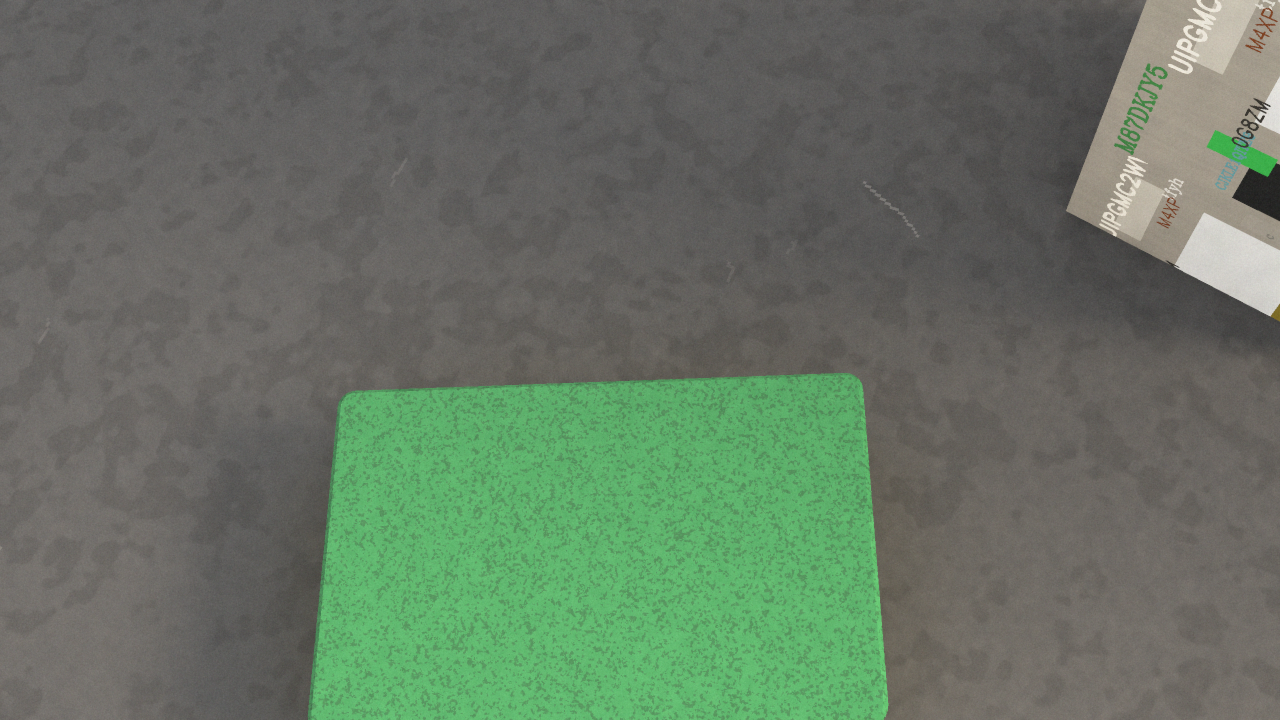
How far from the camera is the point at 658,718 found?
258 mm

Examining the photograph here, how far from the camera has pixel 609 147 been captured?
34.9cm

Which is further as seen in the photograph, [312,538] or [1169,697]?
[312,538]

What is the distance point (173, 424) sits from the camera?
325mm

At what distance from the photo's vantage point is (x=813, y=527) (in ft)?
0.890

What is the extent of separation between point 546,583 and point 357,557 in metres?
0.039

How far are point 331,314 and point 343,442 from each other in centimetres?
5.7

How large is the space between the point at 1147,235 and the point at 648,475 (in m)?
0.133

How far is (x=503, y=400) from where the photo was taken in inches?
11.35

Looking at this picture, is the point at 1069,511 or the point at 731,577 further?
the point at 1069,511

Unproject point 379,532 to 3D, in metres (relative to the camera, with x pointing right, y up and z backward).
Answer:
(-0.052, -0.035, -0.278)

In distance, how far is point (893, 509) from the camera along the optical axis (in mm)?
303

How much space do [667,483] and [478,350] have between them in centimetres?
7.2

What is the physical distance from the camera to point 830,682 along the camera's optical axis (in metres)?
0.258

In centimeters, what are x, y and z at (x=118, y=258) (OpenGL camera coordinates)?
(-13.1, 2.5, -34.6)

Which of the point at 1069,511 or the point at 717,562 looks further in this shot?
the point at 1069,511

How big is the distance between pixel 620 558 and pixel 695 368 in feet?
0.209

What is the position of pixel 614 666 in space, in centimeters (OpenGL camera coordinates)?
(-0.5, -5.8, -26.3)

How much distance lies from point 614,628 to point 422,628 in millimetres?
38

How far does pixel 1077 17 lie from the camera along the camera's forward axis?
0.355 metres

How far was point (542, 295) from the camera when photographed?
332 millimetres
